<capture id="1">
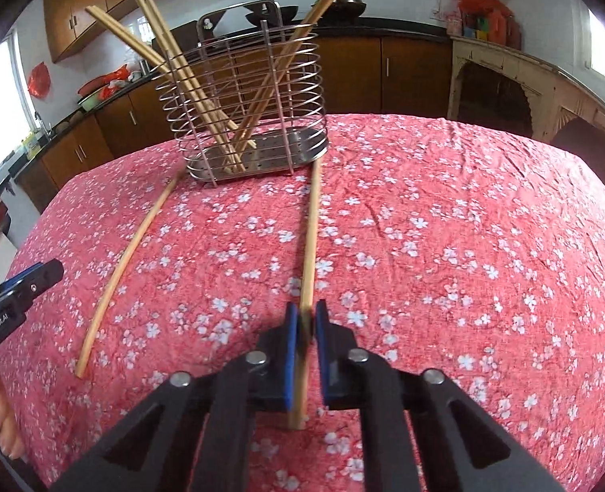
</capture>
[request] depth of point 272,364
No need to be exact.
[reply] 78 millimeters, roughly.
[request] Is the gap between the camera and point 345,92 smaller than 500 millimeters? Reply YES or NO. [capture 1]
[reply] NO.
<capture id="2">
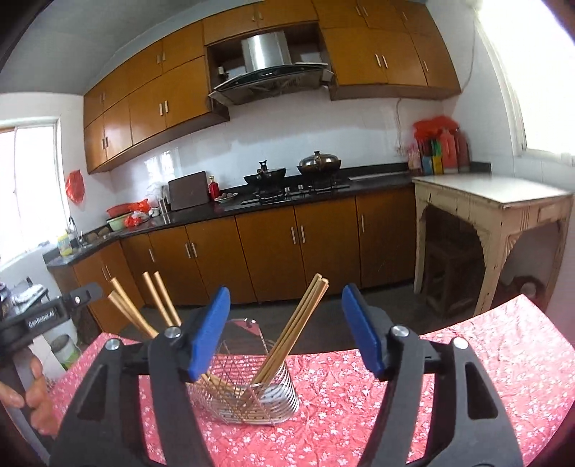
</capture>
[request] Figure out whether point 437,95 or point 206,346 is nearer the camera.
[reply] It looks like point 206,346 is nearer.
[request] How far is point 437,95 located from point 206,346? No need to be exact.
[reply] That's roughly 2227 millimeters.
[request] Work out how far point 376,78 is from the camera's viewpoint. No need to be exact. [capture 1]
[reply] Point 376,78 sits about 1037 millimeters away.
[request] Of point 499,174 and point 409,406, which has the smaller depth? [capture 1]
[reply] The closer one is point 409,406.
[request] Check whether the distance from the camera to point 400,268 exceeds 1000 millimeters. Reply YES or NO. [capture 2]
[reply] YES.
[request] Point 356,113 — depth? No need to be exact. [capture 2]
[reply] About 1600 millimeters.
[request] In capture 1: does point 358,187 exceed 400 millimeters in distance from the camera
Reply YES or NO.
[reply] NO.
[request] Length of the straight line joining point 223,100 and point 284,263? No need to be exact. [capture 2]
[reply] They're about 1328 millimeters apart.
